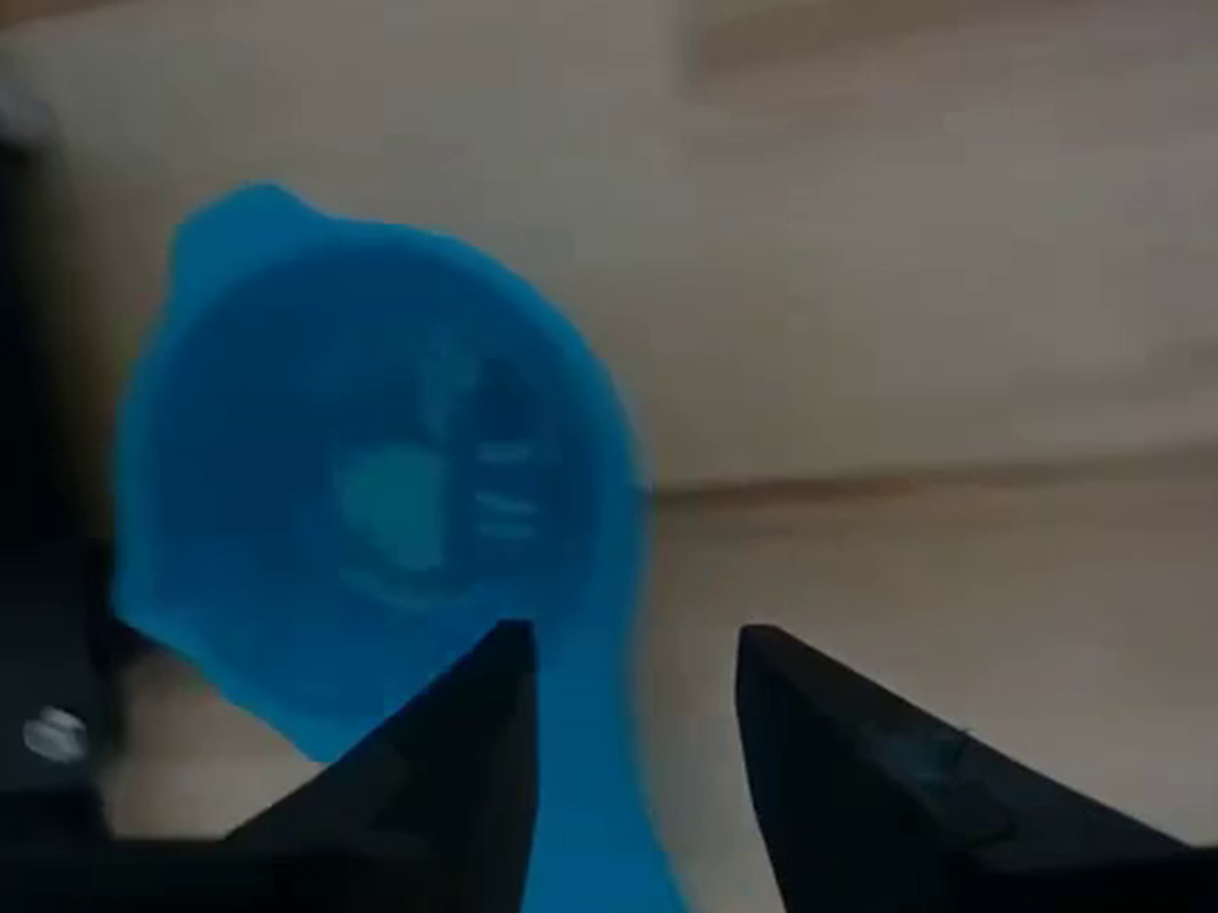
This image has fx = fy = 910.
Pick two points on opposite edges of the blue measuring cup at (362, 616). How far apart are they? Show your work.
Physical size ≈ 6.9 cm
Edges: (175, 648), (639, 569)
Size in pixels = √((639 - 175)² + (648 - 569)²) = 471 px
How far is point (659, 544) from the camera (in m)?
0.161
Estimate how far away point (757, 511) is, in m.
0.157
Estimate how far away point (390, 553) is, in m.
0.152
